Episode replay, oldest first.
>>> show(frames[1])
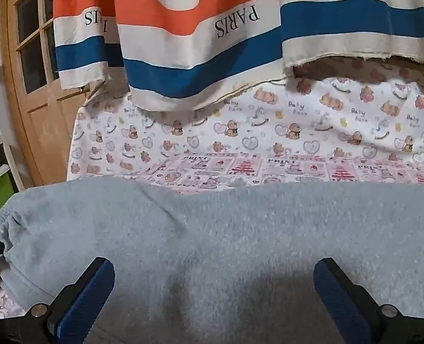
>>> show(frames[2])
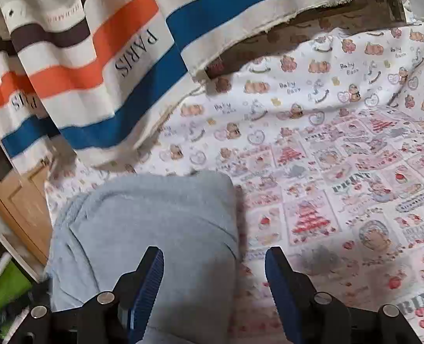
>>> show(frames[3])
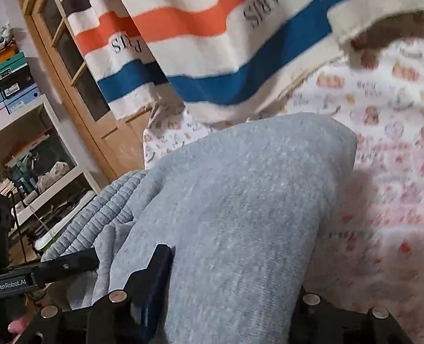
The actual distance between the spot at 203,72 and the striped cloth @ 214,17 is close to 10.8 cm.
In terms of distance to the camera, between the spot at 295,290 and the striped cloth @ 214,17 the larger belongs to the striped cloth @ 214,17.
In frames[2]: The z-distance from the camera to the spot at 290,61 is 39.7 cm.
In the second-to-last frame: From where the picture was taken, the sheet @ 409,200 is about 18.1 cm away.
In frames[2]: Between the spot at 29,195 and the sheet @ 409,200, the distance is 132.2 cm.
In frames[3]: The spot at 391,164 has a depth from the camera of 27.2 cm.
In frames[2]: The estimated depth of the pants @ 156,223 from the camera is 21.0 cm.
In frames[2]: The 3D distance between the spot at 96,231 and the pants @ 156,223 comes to 6.3 cm.
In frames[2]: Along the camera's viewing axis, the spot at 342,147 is 32.1 cm out.
